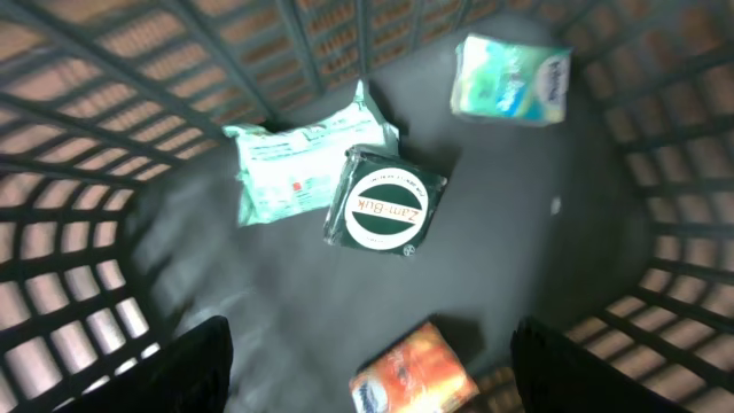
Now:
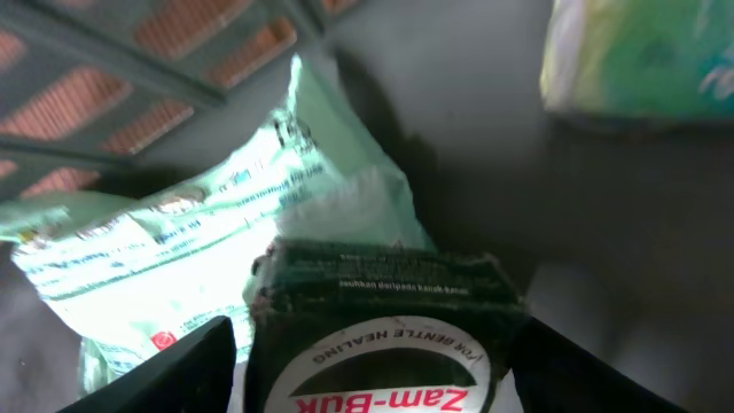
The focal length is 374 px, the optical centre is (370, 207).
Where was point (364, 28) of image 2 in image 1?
[382, 73]
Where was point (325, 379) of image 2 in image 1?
[370, 191]
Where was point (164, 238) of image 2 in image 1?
[310, 140]
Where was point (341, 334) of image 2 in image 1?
[379, 172]
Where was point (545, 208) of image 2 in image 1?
[451, 154]
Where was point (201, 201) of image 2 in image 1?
[324, 128]
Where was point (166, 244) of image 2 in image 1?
[311, 142]
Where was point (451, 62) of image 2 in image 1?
[416, 91]
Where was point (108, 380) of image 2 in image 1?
[257, 212]
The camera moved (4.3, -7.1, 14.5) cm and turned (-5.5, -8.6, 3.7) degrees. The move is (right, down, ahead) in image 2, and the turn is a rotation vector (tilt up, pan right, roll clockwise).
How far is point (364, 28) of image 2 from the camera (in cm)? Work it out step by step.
Same point in image 1: (382, 73)
Lens distortion: small
With the camera's turn undone = (382, 73) rotated by (5.5, 8.6, -3.7) degrees = (430, 26)
Parallax in x = 430 − 364 = 66 px
Pixels from centre = 430 − 370 = 60 px
Depth = (focal length × move right − pixels from centre × move ahead) ÷ parallax = (374 × 4.3 − 60 × 14.5) ÷ 66 = (1608.2 − 870) ÷ 66 = 738.2 ÷ 66 = 11.2 cm
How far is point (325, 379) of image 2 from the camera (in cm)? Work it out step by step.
Same point in image 1: (370, 191)
Lens distortion: small
With the camera's turn undone = (370, 191) rotated by (5.5, 8.6, -3.7) degrees = (425, 153)
Parallax in y = 153 − 379 = -226 px
Pixels from centre = 153 − 207 = -54 px
Depth = (focal length × move down − pixels from centre × move ahead) ÷ parallax = (374 × (-7.1) − (-54) × 14.5) ÷ (-226) = (-2655.4 − (-783)) ÷ (-226) = -1872.4 ÷ (-226) = 8.3 cm
